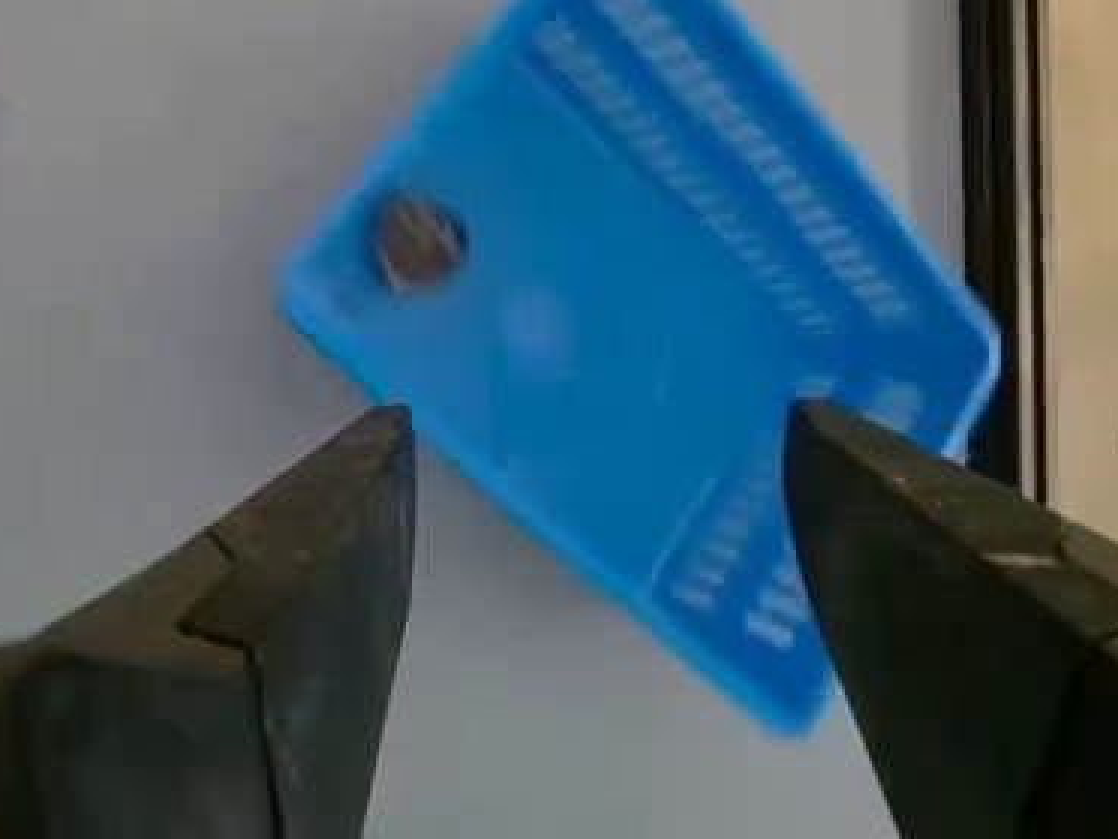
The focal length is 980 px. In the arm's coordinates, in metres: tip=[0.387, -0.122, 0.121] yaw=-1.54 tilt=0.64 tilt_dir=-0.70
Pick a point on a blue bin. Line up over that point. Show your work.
Blue bin: pixel (659, 236)
Spot straight below the gripper: (306, 432)
Error right in the picture ~ 0.096 m
Error up in the picture ~ 0.052 m
Picture right, in the arm's axes = (cos(yaw), sin(yaw)) = (cos(-1.54), sin(-1.54)) = (0.031, -1.000)
Picture up, in the arm's axes = (-sin(yaw), cos(yaw)) = (1.000, 0.031)
Move = error right * picture right + error up * picture up = 0.096 * (0.031, -1.000) + 0.052 * (1.000, 0.031) = (0.055, -0.094) m
Target = tip + move = (0.387, -0.122) + (0.055, -0.094) = (0.442, -0.216) m
Length of the move = sqrt(0.055**2 + (-0.094)**2) = 0.109 m
Lined up before the move (within 0.02 m)? 0.109 >= 0.02, so no
